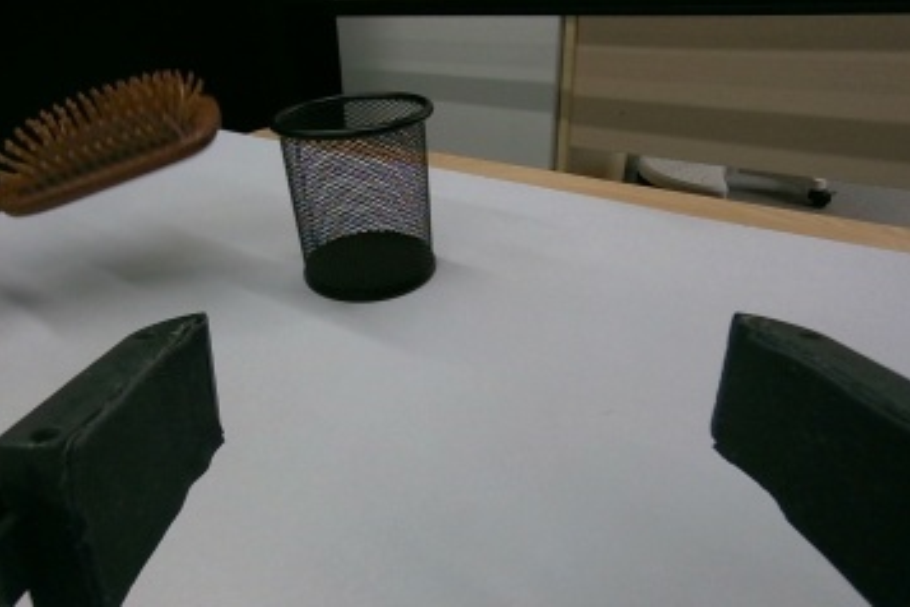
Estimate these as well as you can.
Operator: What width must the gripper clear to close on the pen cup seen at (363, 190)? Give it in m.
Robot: 0.077 m.
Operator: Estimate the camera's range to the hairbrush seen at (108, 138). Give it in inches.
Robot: 12.4 in.
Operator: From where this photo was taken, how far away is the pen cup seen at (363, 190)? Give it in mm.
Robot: 290 mm.
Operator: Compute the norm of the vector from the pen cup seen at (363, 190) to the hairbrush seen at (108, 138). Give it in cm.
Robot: 15.4 cm.
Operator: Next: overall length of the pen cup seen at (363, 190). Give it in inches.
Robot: 5.0 in.
